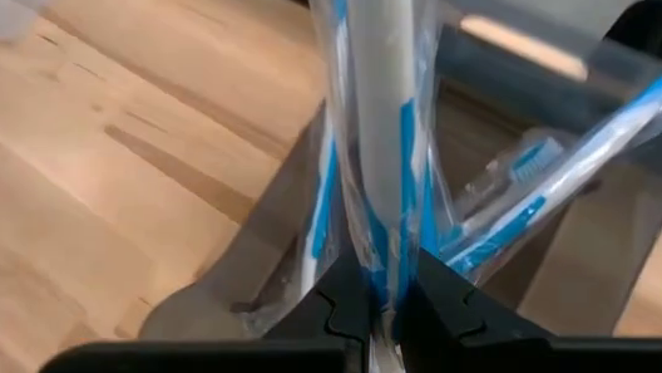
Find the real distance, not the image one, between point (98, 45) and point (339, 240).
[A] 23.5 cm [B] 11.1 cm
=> [A] 23.5 cm
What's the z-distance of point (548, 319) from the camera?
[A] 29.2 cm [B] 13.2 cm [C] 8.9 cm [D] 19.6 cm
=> [D] 19.6 cm
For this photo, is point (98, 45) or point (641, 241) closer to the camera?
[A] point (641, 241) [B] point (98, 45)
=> [A] point (641, 241)
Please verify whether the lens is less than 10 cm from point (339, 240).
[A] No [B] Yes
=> [A] No
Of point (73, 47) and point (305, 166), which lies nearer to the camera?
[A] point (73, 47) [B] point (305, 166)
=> [B] point (305, 166)
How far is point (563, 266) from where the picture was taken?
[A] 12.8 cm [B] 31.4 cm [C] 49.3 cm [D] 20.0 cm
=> [D] 20.0 cm
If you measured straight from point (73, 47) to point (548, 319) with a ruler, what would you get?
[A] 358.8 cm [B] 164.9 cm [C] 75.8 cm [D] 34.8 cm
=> [D] 34.8 cm
